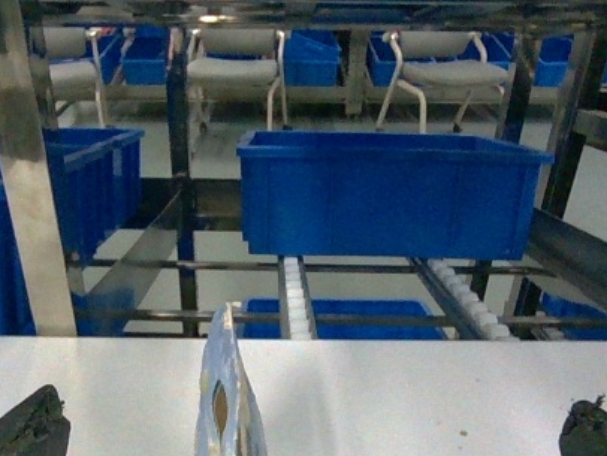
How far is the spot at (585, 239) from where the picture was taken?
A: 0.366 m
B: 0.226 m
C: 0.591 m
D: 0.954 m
D
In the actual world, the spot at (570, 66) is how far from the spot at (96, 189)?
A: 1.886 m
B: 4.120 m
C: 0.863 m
C
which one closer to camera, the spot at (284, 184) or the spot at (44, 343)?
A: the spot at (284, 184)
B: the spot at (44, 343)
B
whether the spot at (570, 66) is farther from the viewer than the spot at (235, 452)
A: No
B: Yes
B
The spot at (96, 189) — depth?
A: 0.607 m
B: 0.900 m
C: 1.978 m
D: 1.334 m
B
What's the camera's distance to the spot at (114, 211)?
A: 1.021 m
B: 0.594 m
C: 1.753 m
A
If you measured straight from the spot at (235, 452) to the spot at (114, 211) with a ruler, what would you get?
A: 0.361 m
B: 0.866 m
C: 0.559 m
B
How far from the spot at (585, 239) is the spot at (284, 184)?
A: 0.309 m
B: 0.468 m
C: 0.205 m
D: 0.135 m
B
